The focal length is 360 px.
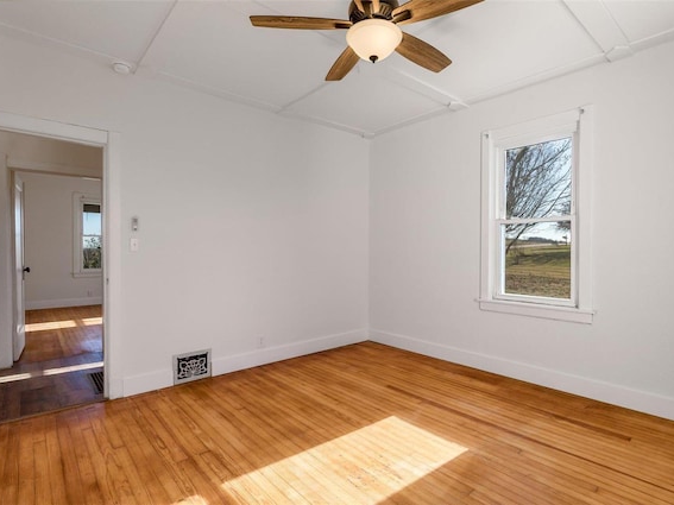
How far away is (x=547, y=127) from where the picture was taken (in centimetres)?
323

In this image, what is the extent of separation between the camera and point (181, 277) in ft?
11.2

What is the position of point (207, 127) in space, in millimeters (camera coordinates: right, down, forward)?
(-1263, -1222, 3555)

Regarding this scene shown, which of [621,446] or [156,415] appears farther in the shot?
[156,415]

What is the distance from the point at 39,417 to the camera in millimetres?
2734

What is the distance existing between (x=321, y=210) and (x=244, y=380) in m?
2.14

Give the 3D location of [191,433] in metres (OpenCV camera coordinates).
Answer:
(-0.99, 1.23, 2.49)

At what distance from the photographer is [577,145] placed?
3.09 m

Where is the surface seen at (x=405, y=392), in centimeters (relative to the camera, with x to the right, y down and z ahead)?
(61, 124, 316)

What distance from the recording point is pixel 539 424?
2.53 m

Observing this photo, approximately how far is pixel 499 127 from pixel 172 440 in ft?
12.6

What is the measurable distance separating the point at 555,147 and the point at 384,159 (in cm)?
204

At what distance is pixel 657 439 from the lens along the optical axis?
232cm

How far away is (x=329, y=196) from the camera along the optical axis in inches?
180

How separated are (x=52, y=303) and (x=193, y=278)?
613 centimetres

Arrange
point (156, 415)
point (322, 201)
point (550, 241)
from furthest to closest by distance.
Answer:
point (322, 201) > point (550, 241) > point (156, 415)

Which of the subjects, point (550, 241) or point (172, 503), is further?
point (550, 241)

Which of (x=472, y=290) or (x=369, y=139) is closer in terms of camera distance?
(x=472, y=290)

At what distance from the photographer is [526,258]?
11.5ft

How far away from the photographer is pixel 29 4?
2289 millimetres

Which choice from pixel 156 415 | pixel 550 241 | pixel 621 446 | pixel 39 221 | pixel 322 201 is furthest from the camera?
pixel 39 221

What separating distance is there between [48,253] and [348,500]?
8398 millimetres

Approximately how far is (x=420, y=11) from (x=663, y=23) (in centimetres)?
184
